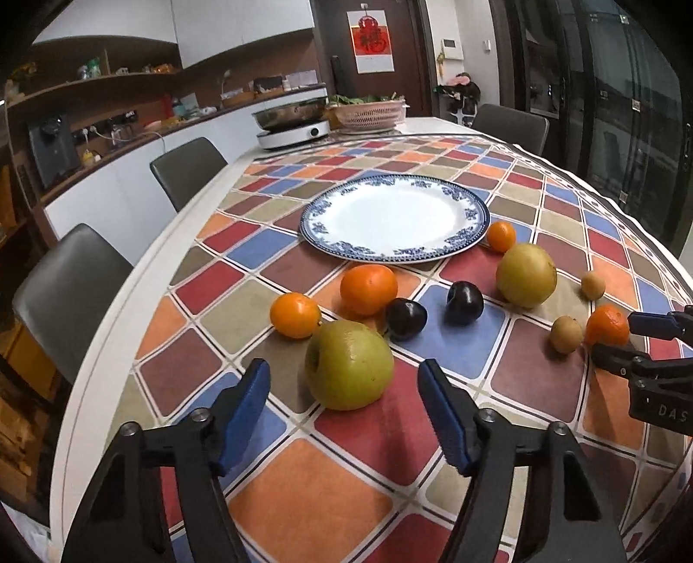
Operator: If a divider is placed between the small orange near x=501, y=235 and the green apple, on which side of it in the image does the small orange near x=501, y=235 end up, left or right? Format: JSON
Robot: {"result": "right"}
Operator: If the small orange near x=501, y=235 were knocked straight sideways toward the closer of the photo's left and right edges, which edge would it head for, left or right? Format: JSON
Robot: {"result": "right"}
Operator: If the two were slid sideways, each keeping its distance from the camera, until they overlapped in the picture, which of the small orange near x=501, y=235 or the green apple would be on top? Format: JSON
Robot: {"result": "the green apple"}
